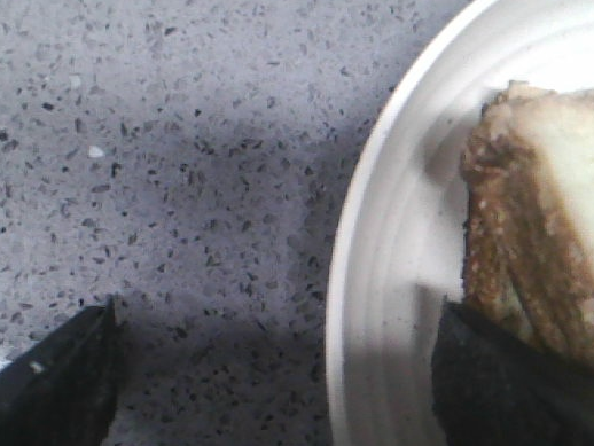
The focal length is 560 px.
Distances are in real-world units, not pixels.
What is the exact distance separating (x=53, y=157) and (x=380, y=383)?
8.9 centimetres

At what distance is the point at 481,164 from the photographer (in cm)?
11.1

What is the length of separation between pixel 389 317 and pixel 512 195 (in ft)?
0.13

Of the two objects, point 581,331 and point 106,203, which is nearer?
point 581,331

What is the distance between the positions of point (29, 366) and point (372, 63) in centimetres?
10.6

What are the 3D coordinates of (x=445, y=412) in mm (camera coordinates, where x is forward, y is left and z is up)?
(106, -27, -35)

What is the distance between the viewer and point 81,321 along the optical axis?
0.10m

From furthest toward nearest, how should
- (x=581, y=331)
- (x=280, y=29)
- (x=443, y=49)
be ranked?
(x=280, y=29), (x=443, y=49), (x=581, y=331)

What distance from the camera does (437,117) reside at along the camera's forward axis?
134 millimetres

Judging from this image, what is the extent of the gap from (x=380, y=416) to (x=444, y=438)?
19 millimetres

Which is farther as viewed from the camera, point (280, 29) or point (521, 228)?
point (280, 29)

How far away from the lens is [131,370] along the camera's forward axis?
12.3 centimetres

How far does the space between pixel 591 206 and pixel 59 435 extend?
9.4cm

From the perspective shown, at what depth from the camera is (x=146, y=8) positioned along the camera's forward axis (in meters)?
0.13

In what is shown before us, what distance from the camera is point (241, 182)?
0.438 feet

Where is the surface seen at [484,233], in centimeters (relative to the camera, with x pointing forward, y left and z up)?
(13.1, -4.3, -0.2)

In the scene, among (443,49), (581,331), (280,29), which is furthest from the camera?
(280,29)

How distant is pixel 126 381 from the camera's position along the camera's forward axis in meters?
0.12

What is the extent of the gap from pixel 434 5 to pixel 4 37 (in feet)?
0.35

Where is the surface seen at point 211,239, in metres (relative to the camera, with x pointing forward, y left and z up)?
(0.130, 0.020, -0.004)

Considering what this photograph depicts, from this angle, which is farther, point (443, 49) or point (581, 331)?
point (443, 49)

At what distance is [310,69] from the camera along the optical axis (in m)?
0.14

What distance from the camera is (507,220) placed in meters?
0.11
